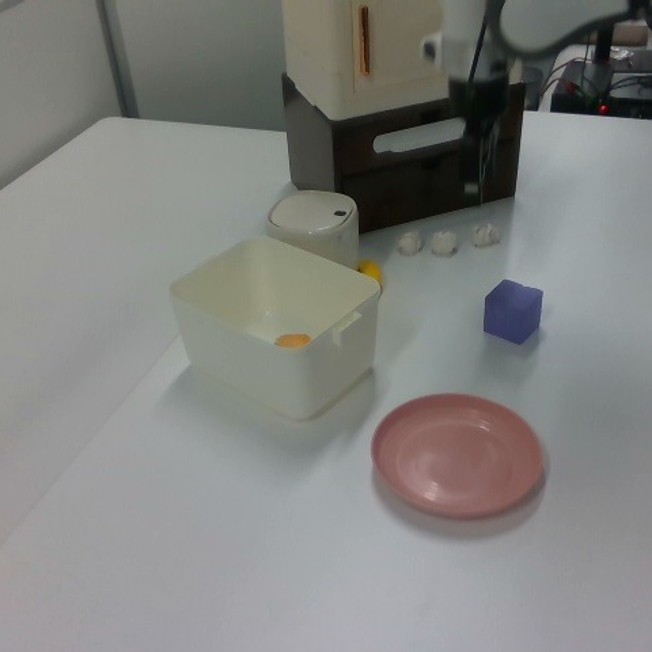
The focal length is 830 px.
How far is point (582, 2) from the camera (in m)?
0.819
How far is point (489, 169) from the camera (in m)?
1.155
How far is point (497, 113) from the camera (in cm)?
102.7
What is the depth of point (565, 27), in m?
0.836
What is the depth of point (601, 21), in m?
0.826
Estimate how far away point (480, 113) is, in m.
1.024
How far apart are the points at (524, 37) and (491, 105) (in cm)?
17.0
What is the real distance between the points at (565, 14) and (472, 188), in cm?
28.1
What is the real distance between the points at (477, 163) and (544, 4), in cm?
23.7
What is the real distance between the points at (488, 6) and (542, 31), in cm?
6.8
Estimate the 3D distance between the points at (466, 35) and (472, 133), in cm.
12.6
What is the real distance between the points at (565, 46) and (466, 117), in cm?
19.2
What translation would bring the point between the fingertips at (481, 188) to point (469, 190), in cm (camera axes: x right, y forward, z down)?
-2.7, -5.6, 1.3
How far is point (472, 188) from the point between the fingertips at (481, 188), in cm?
6.5
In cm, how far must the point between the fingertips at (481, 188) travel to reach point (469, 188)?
6.5
